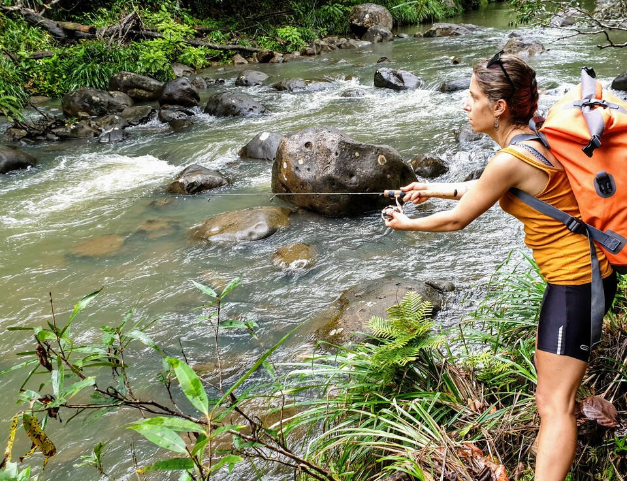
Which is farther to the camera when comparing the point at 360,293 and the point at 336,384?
the point at 360,293

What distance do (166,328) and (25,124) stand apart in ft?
27.5

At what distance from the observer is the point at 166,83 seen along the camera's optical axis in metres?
12.5

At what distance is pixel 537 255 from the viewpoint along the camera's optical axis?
2.06 metres

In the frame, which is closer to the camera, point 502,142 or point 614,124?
point 614,124

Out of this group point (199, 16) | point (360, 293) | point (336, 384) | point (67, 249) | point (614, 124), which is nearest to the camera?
point (614, 124)

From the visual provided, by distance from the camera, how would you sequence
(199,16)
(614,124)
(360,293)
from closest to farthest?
(614,124), (360,293), (199,16)

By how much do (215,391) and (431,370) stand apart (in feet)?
5.54

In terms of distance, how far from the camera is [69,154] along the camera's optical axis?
9844mm

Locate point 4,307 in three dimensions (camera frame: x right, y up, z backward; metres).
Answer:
(-3.07, -0.67, -5.06)

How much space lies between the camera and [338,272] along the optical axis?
17.1ft

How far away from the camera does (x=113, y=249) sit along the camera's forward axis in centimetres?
604

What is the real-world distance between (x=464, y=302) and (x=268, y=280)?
1.93m

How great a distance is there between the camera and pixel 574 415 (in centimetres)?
194

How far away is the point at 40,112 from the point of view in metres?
11.0

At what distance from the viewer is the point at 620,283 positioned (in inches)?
121

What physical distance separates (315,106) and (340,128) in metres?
1.93

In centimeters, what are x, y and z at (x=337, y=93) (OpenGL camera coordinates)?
(58, 354, -1230)

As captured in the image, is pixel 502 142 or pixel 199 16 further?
pixel 199 16

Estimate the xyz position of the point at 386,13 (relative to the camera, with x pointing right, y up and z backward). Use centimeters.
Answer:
(309, 955, -2142)

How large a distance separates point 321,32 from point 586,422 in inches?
829

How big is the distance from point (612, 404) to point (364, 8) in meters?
21.8

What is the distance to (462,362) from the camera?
9.67ft
